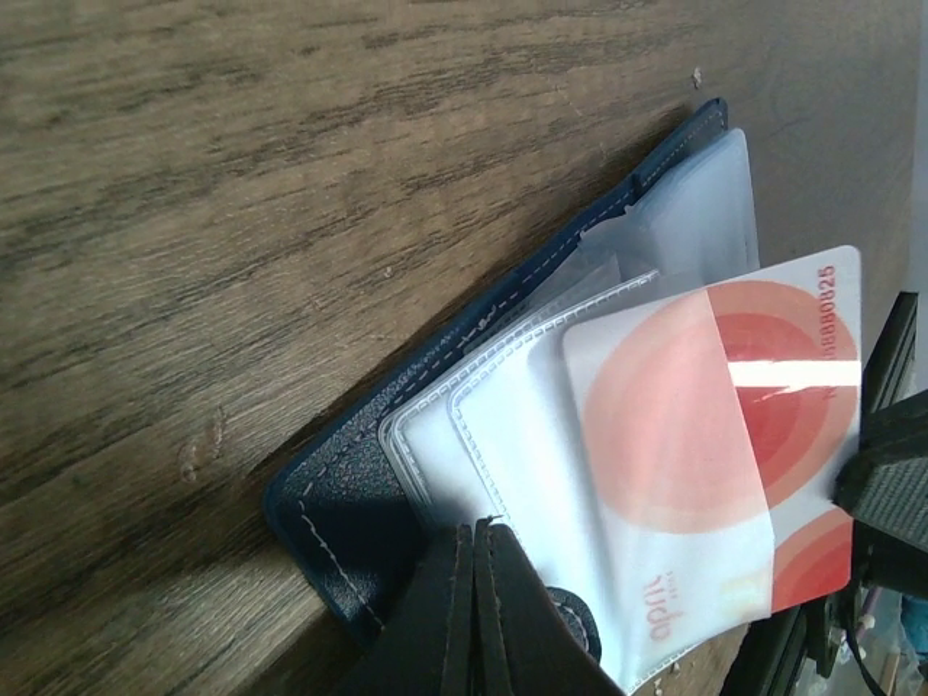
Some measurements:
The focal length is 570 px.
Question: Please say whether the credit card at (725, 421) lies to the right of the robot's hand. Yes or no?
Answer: yes

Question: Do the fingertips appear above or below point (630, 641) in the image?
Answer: above

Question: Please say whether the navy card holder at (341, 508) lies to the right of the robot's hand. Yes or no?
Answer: no

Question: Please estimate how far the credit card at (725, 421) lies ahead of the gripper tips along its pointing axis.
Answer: 19 mm

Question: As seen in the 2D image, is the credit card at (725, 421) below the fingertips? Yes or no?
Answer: no

